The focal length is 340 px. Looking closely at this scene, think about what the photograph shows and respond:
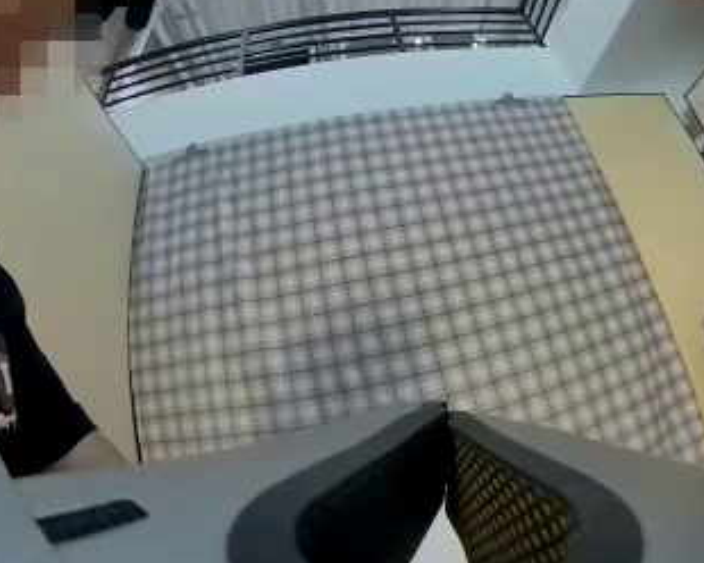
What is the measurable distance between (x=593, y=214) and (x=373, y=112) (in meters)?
1.00

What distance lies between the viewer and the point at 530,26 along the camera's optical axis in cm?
255.8

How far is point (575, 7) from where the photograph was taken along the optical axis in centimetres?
177.7

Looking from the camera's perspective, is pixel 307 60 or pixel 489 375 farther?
pixel 307 60

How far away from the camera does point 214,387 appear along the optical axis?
44.05 inches

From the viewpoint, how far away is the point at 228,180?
1346mm

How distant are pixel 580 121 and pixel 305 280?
137.5 cm

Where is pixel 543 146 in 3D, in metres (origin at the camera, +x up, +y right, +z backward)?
(0.565, 0.782, -1.205)

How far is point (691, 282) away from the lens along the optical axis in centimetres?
94.1

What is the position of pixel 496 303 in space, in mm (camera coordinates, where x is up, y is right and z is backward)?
(-79, 461, -1052)

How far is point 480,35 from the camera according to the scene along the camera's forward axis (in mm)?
2583

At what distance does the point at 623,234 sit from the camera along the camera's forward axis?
1.05 m

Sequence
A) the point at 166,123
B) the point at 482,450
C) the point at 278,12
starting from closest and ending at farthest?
the point at 482,450 → the point at 166,123 → the point at 278,12

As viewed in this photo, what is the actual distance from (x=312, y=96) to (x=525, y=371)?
90.00 inches

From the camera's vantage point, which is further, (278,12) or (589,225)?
(278,12)

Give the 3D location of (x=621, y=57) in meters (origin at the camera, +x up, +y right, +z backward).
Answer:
(1.624, 1.861, -1.647)

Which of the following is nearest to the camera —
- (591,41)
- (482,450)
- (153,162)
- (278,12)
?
(482,450)

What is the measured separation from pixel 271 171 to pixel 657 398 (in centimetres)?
165.6

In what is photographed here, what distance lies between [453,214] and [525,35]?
286.6 cm

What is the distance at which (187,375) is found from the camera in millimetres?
1148

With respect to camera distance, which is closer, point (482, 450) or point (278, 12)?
point (482, 450)

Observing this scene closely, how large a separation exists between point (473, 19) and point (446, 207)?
9.522ft

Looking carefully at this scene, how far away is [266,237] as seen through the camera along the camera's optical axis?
123.8cm
